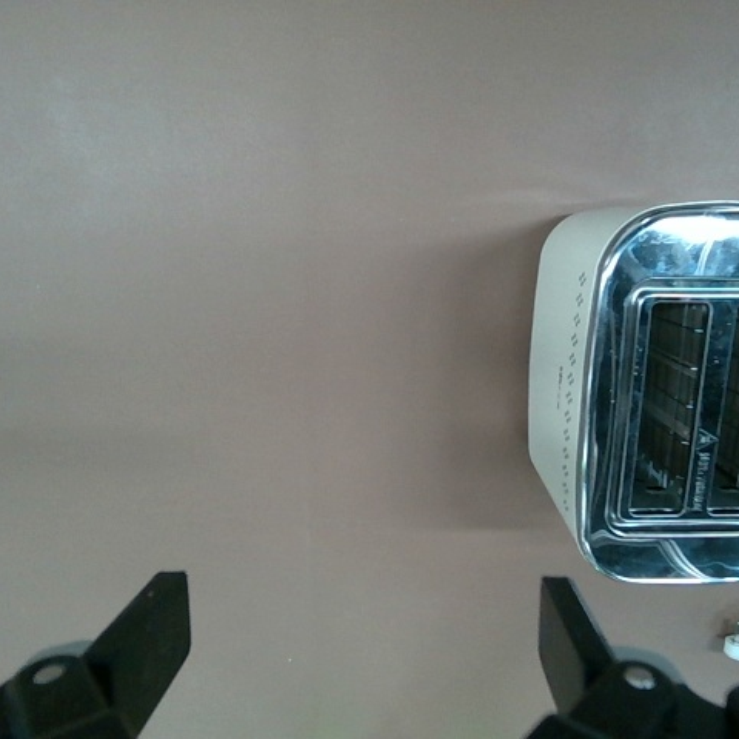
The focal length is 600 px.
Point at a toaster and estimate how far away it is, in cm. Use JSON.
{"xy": [687, 319], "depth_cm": 37.6}
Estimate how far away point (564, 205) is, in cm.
51.0
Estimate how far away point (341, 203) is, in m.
0.505
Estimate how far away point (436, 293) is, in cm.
52.6
